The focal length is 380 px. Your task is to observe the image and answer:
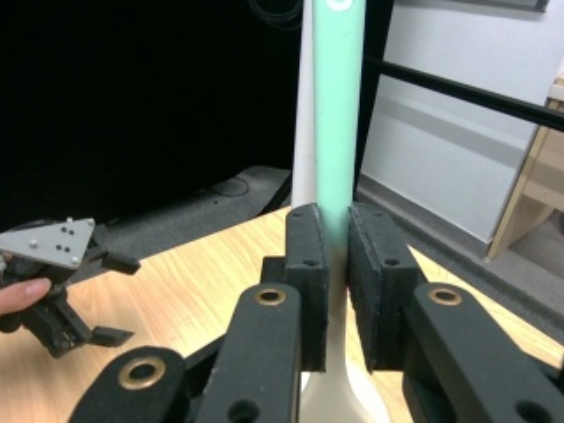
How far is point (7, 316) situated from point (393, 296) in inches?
18.88

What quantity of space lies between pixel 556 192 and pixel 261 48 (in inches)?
49.05

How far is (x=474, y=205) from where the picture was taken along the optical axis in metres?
1.491

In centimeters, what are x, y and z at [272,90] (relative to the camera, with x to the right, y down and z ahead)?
(-4.2, -55.2, 175.4)

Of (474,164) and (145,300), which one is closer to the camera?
(145,300)

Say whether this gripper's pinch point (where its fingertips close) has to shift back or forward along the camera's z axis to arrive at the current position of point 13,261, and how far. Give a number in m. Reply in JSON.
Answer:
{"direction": "forward", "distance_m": 0.249}

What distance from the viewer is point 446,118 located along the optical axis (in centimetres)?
146.6

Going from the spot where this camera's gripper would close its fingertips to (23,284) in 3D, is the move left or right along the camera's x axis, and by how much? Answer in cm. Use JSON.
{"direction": "left", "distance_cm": 25.1}

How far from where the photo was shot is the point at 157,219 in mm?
1714

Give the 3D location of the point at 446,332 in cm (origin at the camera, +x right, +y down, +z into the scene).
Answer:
(2.6, 1.9, 5.8)

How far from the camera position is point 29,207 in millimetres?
1377

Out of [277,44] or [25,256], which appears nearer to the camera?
[25,256]

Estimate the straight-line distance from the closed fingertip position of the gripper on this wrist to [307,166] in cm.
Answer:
9.5

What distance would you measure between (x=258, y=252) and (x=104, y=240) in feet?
3.867

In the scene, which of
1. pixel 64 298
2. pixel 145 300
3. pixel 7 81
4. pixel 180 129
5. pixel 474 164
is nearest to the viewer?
pixel 64 298

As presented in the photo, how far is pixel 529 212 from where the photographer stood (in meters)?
1.538

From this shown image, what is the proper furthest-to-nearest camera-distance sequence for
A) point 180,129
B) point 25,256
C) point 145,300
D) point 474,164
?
point 180,129, point 474,164, point 145,300, point 25,256

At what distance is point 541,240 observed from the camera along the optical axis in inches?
64.04

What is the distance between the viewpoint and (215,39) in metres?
1.468

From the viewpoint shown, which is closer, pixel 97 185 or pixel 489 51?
pixel 489 51

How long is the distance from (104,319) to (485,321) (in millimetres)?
523

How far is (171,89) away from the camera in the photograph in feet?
4.827

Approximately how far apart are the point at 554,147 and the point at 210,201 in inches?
55.04

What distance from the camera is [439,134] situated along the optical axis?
4.971 ft

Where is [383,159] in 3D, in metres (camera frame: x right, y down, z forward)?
(0.480, -0.245, 1.787)

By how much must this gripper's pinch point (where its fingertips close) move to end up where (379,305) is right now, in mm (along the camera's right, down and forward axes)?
(5, 12, -37)

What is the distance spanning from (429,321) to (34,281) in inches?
15.70
